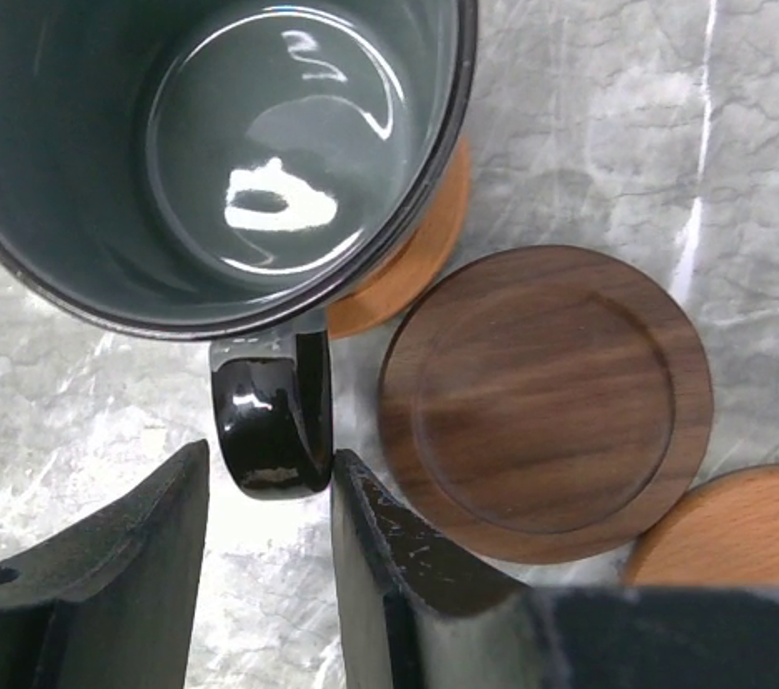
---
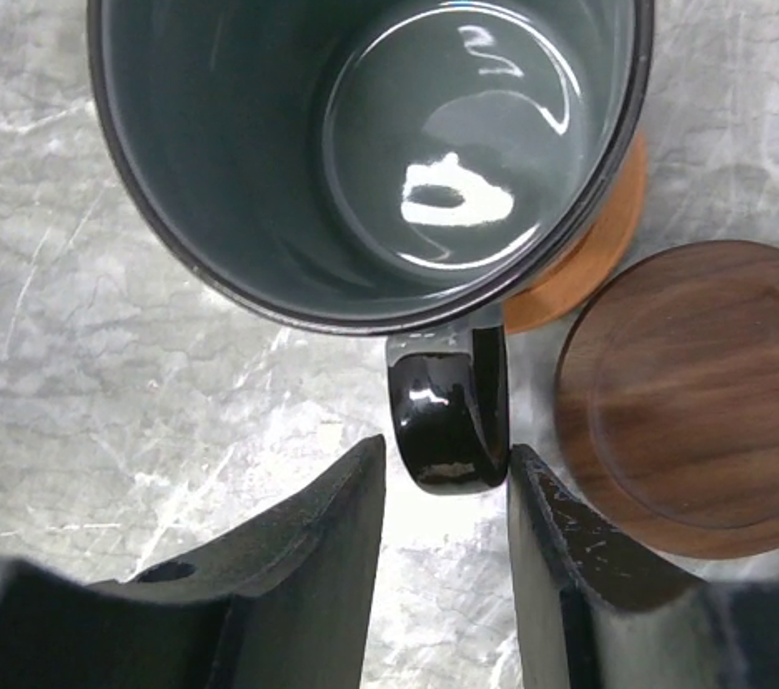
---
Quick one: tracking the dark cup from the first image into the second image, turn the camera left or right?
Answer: right
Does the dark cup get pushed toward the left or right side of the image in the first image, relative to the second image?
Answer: left
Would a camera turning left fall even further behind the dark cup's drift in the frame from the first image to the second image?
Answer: yes
